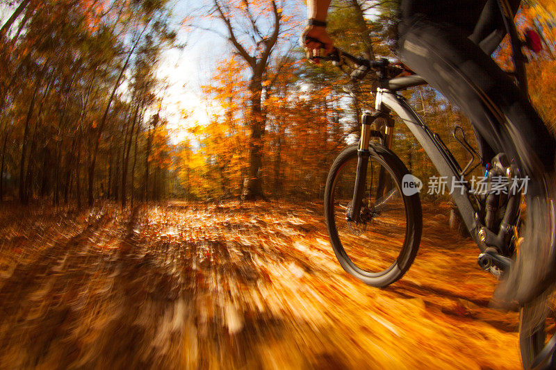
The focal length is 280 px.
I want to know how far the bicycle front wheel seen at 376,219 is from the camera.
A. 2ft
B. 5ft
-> B.
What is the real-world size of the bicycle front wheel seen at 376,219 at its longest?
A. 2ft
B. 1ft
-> A.
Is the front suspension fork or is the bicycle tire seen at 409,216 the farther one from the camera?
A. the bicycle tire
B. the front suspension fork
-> B.
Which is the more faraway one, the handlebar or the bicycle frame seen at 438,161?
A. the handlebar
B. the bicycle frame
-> A.
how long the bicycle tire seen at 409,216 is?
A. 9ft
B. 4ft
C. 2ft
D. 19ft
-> C.
